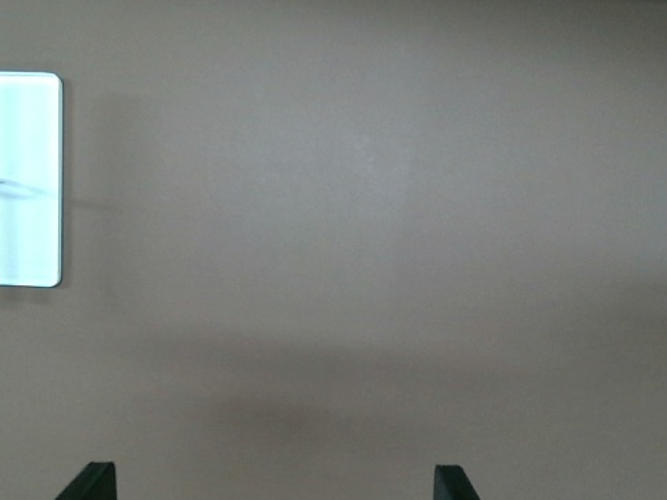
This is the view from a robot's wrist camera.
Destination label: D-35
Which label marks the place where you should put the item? The item should go to the place labelled D-35.
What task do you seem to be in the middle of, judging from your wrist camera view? Unclear, nothing is being gripped
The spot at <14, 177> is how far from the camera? roughly 59.1 cm
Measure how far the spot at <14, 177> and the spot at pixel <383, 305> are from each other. roughly 43.8 cm
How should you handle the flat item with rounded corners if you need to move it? Bring it fully into view first, then grip it gently by an edge.
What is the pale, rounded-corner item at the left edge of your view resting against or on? A plain greyish-beige surface
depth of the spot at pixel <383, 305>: roughly 60.1 cm
